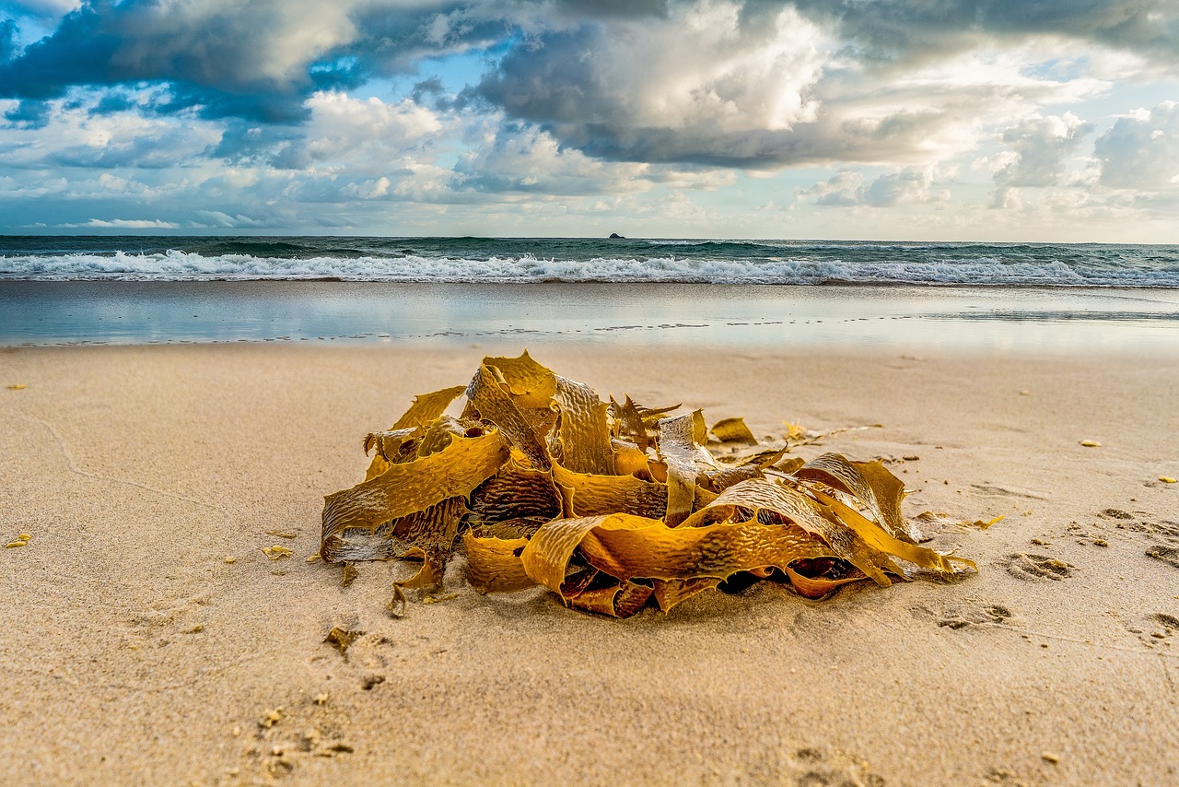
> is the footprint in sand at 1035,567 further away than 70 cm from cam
yep
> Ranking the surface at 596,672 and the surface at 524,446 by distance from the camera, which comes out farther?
the surface at 524,446
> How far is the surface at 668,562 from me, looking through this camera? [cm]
82.6 cm
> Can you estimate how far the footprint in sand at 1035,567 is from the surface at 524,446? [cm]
57.3 cm
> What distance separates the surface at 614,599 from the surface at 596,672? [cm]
8.9 cm
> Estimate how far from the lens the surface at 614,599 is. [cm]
83.5 cm
